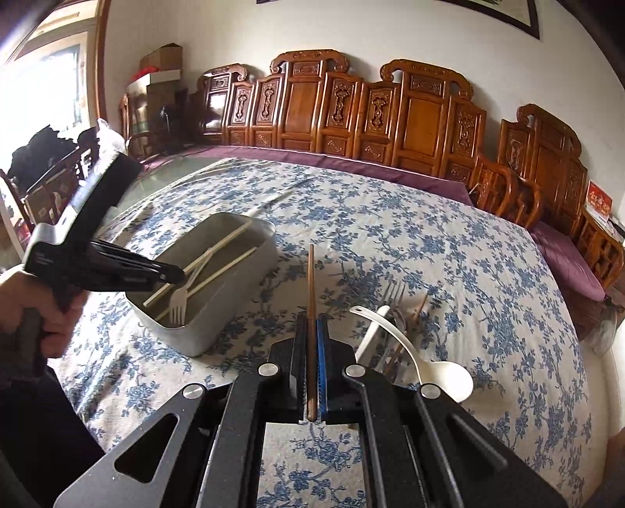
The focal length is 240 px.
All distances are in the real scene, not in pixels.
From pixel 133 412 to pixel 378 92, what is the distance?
1.503 m

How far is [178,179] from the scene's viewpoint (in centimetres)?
64.6

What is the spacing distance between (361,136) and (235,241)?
3.632 feet

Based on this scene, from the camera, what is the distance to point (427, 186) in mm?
960

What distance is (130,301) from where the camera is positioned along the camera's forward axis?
223 millimetres

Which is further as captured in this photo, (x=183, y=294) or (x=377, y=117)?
(x=377, y=117)

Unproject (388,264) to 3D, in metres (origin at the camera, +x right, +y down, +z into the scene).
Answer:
(0.121, 0.001, 0.363)

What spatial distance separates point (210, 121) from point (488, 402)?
2.072m

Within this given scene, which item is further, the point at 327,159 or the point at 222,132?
the point at 222,132

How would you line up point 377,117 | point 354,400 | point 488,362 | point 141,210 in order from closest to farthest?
point 354,400, point 488,362, point 141,210, point 377,117

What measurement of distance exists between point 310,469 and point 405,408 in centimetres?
16.1

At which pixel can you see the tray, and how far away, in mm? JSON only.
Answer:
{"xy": [234, 281], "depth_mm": 258}

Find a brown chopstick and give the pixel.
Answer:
(311, 281)

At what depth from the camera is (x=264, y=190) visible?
56.8 centimetres

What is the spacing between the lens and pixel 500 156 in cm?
89.1

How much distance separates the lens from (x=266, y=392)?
0.068m

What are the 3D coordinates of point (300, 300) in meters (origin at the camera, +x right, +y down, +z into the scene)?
(-0.013, 0.046, 0.303)

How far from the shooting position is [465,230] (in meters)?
0.467

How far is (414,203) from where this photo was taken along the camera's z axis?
54.5cm
